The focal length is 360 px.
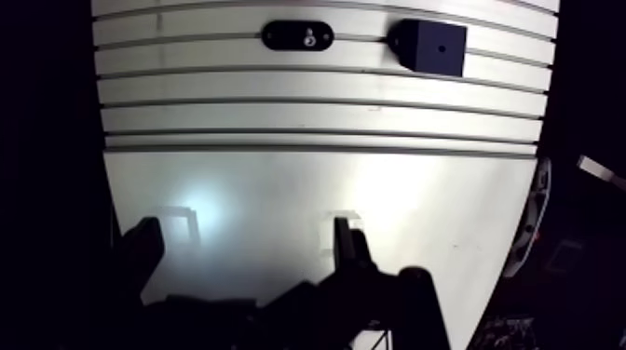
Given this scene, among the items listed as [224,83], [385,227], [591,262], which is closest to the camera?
[224,83]

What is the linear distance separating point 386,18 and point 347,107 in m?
0.153

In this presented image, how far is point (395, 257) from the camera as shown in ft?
2.180

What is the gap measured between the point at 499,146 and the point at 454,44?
0.241m

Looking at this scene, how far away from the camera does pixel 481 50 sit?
1.677 feet

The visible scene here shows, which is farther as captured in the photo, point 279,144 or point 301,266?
point 301,266

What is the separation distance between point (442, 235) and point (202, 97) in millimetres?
492

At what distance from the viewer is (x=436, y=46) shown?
0.437m

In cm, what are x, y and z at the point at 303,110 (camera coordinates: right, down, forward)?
(-0.9, -11.5, 54.4)

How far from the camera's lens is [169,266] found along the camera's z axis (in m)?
0.651

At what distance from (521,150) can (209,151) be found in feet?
1.835

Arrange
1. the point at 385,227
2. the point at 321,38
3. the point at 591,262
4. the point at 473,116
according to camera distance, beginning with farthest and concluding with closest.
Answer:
the point at 591,262 > the point at 385,227 > the point at 473,116 > the point at 321,38

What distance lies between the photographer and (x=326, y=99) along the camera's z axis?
54.1 centimetres

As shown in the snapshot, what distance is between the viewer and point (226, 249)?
0.636 m

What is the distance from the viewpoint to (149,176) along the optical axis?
0.567 meters

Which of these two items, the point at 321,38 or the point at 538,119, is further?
the point at 538,119

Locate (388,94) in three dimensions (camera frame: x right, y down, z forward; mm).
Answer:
(124, -141, 537)

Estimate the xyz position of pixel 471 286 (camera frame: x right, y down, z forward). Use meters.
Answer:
(0.358, 0.224, 0.707)

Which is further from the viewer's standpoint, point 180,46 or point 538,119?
point 538,119

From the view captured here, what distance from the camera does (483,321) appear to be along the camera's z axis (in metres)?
2.091

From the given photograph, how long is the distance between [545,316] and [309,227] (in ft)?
8.822

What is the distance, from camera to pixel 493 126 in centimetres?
56.3

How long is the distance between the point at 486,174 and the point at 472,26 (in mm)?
264
